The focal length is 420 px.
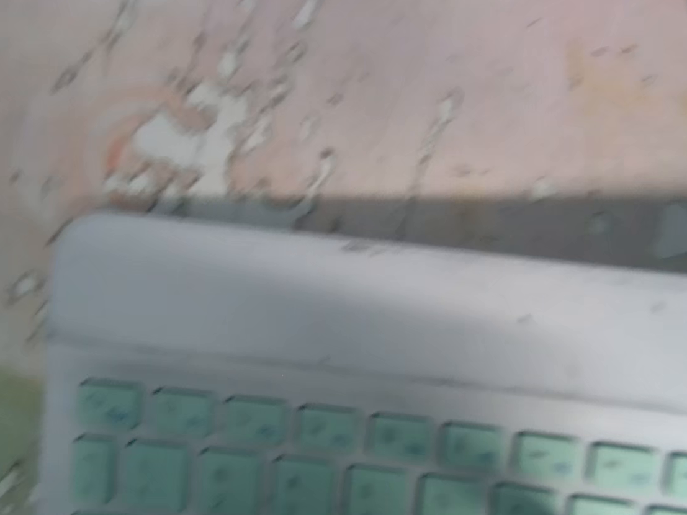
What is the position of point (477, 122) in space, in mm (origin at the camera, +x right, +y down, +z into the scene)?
(39, -35, 121)

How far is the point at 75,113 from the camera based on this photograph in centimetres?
10.7

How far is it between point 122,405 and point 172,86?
71 mm

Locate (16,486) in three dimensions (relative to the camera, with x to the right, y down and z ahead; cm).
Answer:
(-7.6, 5.0, 9.9)

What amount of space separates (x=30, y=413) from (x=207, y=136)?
74 mm

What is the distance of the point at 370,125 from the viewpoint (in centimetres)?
11.7

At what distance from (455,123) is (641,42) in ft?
0.225

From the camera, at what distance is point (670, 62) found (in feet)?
0.434

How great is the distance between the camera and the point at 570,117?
0.413 ft

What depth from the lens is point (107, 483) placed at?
9.0 centimetres

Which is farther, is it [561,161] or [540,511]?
[561,161]

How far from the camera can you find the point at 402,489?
86 mm

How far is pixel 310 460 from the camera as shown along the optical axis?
0.087 m

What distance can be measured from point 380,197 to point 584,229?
0.065m

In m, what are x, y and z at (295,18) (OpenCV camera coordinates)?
(-0.012, -0.057, 0.116)

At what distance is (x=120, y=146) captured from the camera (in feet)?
0.353

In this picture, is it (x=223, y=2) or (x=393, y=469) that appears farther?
(x=223, y=2)

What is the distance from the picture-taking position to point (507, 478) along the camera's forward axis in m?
0.083

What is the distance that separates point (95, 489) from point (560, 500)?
0.100m

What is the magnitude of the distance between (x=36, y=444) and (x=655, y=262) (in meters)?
0.179
